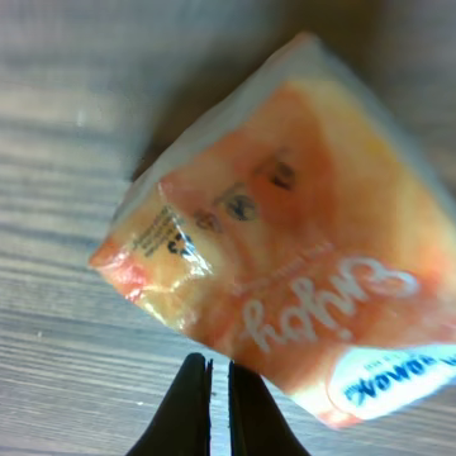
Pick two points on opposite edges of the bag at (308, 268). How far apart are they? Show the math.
Actual size ≈ 7.4 cm
Edges: (188, 129), (419, 397)
Size in pixels = √((419 - 188)² + (397 - 129)²) = 354 px
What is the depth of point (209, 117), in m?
0.08
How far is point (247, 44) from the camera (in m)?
0.07
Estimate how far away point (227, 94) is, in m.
0.08
